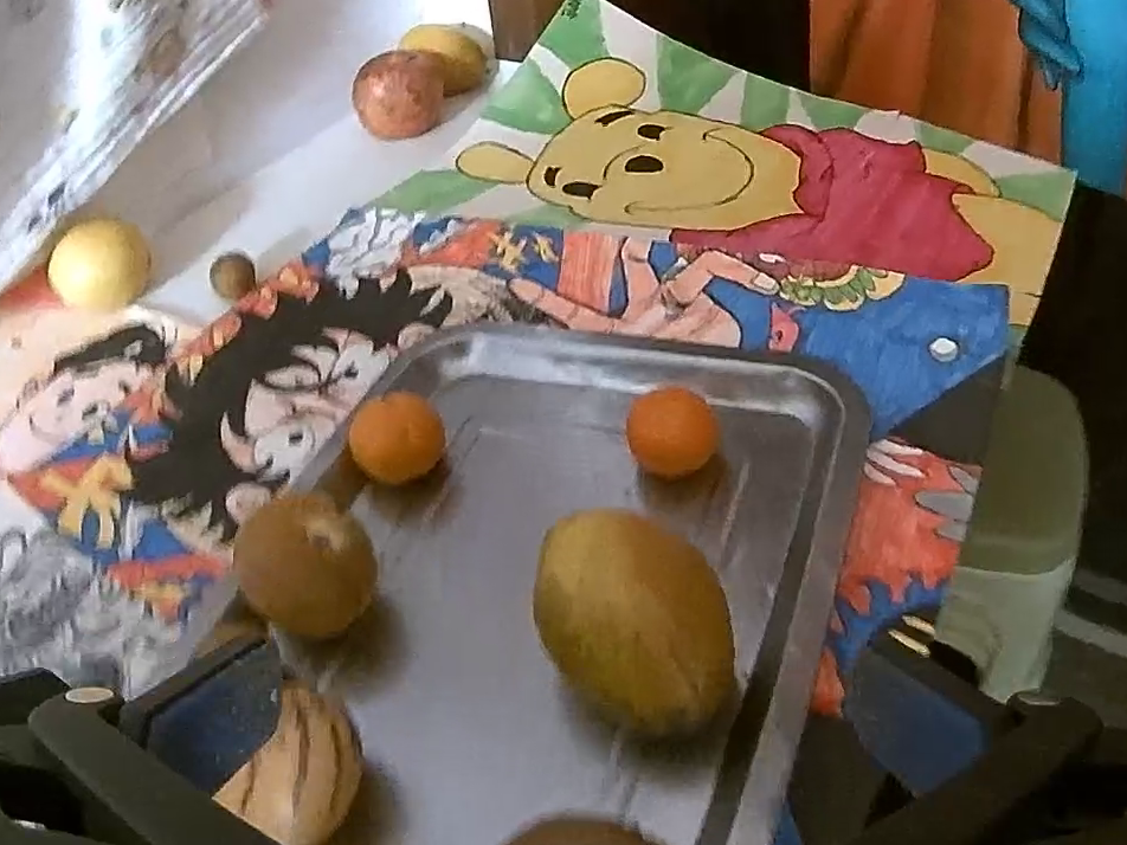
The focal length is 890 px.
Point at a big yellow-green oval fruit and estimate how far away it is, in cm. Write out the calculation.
Location: (633, 624)
Opposite edges: (541, 643), (729, 608)
Size in pixels = √((729 - 541)² + (643 - 608)²) = 191 px
Real size ≈ 5.4 cm
Distance from the camera = focal length · real size / size in pixels = 890 · 5.4 / 191 = 25.2 cm
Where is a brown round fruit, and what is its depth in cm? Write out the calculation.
Location: (304, 565)
Opposite edges: (253, 514), (362, 617)
Size in pixels = √((362 - 253)² + (617 - 514)²) = 150 px
Real size ≈ 5.0 cm
Distance from the camera = focal length · real size / size in pixels = 890 · 5.0 / 150 = 29.7 cm
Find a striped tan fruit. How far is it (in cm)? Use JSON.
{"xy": [302, 766], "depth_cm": 21.6}
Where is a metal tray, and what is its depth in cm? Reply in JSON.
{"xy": [805, 446], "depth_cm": 32.2}
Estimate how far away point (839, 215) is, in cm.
46.1
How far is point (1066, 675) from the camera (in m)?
0.891
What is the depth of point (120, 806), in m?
0.064
